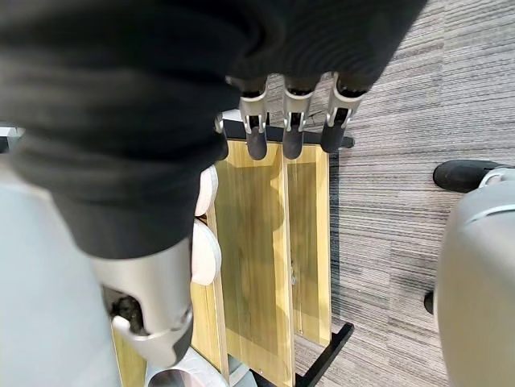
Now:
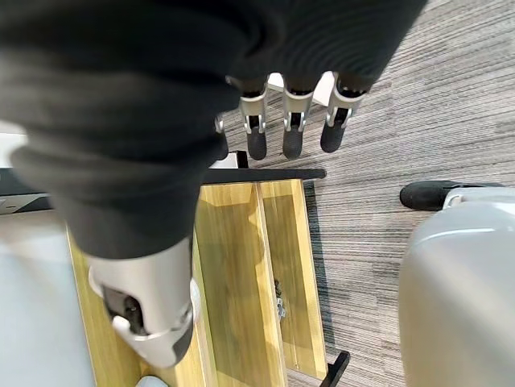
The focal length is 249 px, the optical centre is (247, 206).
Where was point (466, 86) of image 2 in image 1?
out of view
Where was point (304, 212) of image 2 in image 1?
[326, 182]
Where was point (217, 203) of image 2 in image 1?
[238, 164]
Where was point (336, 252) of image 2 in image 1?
[354, 227]
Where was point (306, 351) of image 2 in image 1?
[312, 319]
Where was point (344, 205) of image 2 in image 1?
[369, 179]
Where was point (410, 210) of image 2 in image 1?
[442, 189]
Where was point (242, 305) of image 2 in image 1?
[255, 269]
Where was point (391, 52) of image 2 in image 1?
on the gripper
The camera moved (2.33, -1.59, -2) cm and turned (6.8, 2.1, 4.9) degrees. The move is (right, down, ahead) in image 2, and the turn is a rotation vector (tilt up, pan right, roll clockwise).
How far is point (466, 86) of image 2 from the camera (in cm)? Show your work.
Match in image 1: out of view, so can't triangulate
Depth by eye: about 48.3 cm
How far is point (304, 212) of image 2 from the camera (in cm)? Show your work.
Match in image 1: (326, 182)
Lens distortion: small
Without the rotation = (326, 182) rotated by (-6.8, -2.1, -4.9) degrees = (315, 206)
Shift in x = 315 - 304 = 11 px
Pixels from centre = 315 - 247 = 68 px
Depth = (focal length * move right - pixels from centre * move ahead) / shift = (249 * 2.33 - 68 * (-2)) / 11 = (580.17 - (-136)) / 11 = 716.17 / 11 = 65.1 cm
